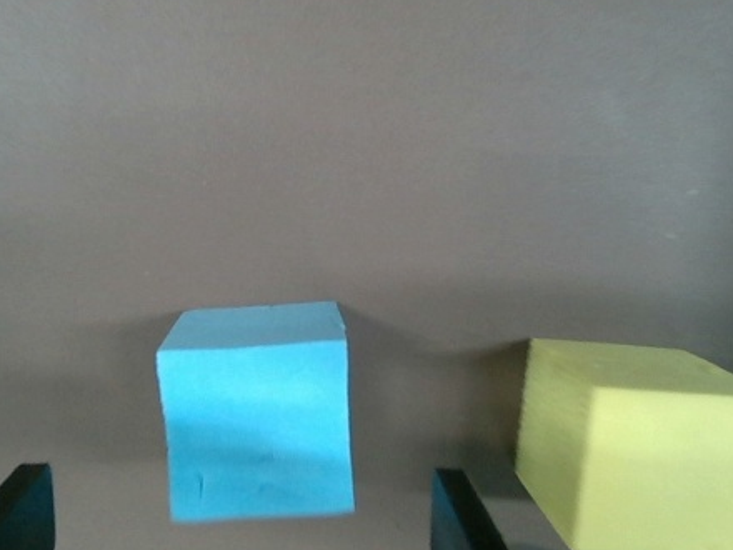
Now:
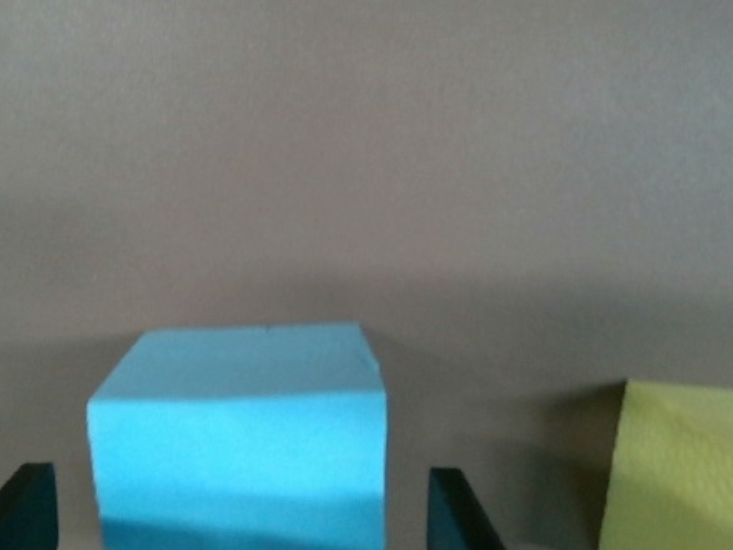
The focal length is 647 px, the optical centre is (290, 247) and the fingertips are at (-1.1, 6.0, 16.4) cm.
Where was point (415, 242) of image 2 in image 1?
[374, 242]
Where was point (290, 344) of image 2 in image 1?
[287, 315]
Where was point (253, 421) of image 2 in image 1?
[264, 361]
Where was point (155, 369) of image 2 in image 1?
[197, 331]
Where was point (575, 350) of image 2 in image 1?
[492, 317]
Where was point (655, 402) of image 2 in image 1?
[545, 351]
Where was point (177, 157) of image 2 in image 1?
[204, 185]
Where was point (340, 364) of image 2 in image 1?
[320, 325]
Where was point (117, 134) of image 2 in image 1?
[161, 169]
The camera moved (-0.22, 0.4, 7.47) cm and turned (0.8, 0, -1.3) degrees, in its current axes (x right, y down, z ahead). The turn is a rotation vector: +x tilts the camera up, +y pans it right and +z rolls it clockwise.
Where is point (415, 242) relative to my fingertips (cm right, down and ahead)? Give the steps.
In image 1: (374, 242)
Lens distortion: small
Without the rotation = (374, 242) rotated by (-0.8, 0, 1.3) degrees = (374, 253)
Disparity in x = 374 - 415 = -41 px
Pixels from centre = 374 - 290 = 84 px
Depth = (focal length · move right - pixels from centre · move ahead) / disparity = (647 · (-0.22) - 84 · 7.47) / (-41) = (-142.34 - 627.48) / (-41) = -769.82 / (-41) = 18.8 cm
Right of the camera = (x - centre x) · depth / focal length = (415 - 290) · 18.8 / 647 = 3.6 cm
Down from the camera = (y - centre y) · depth / focal length = (242 - 247) · 18.8 / 647 = -0.1 cm
From the fingertips = (right, down, depth) - fingertips = (3.6, -0.1, 18.8) - (-1.1, 6.0, 16.4) = (4.7, -6.1, 2.4) cm
If I closed now, would that point be between the fingertips? no
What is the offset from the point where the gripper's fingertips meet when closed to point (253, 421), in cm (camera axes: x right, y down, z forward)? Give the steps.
In image 1: (264, 361)
Lens distortion: small
Without the rotation = (264, 361) rotated by (-0.8, 0, 1.3) degrees = (261, 370)
Disparity in y = 370 - 421 = -51 px
Pixels from centre = 370 - 247 = 123 px
Depth = (focal length · move down - pixels from centre · move ahead) / disparity = (647 · 0.4 - 123 · 7.47) / (-51) = (258.8 - 918.81) / (-51) = -660.01 / (-51) = 12.9 cm
Right of the camera = (x - centre x) · depth / focal length = (253 - 290) · 12.9 / 647 = -0.7 cm
Down from the camera = (y - centre y) · depth / focal length = (421 - 247) · 12.9 / 647 = 3.5 cm
From the fingertips = (right, down, depth) - fingertips = (-0.7, 3.5, 12.9) - (-1.1, 6.0, 16.4) = (0.4, -2.5, -3.5) cm
If I closed now, would that point be between the fingertips? no
